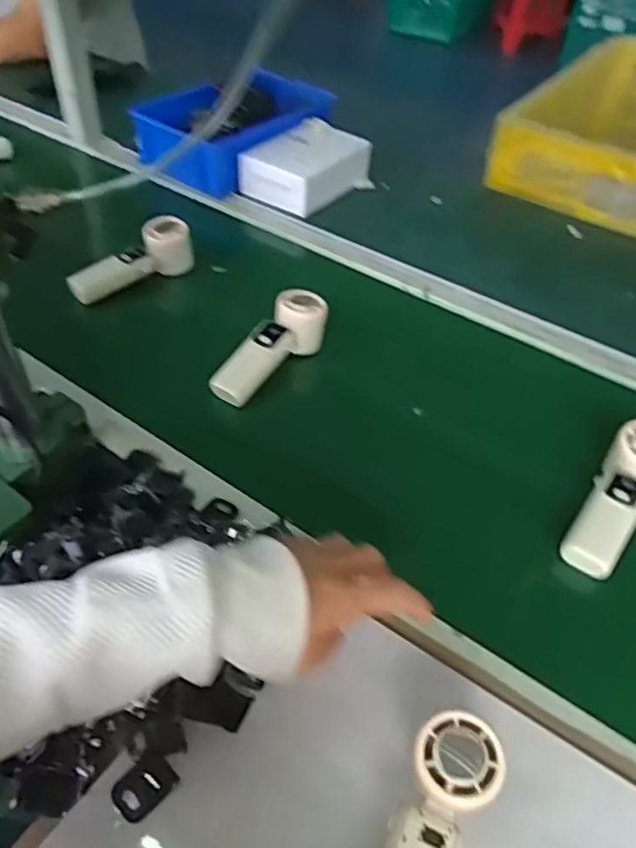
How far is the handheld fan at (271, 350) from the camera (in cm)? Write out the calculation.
Edge pixels: (320, 296), (230, 406)
Real span ≈ 15.9 cm
Apparent span = √((320 − 230)² + (406 − 296)²) = 142 px
Focal length ≈ 650 px
Depth = focal length × real span ÷ apparent span = 650 × 15.9 ÷ 142 = 72.8 cm
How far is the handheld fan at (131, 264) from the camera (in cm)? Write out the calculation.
Edge pixels: (66, 279), (191, 238)
Real span ≈ 16.8 cm
Apparent span = √((191 − 66)² + (279 − 238)²) = 132 px
Depth = focal length × real span ÷ apparent span = 650 × 16.8 ÷ 132 = 82.7 cm
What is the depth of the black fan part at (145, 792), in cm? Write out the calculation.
Edge pixels: (168, 762), (118, 812)
Real span ≈ 4.8 cm
Apparent span = √((168 − 118)² + (812 − 762)²) = 71 px
Depth = focal length × real span ÷ apparent span = 650 × 4.8 ÷ 71 = 43.9 cm
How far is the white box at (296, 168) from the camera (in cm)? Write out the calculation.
Edge pixels: (246, 197), (365, 139)
Real span ≈ 20.9 cm
Apparent span = √((365 − 246)² + (197 − 139)²) = 132 px
Depth = focal length × real span ÷ apparent span = 650 × 20.9 ÷ 132 = 102.9 cm
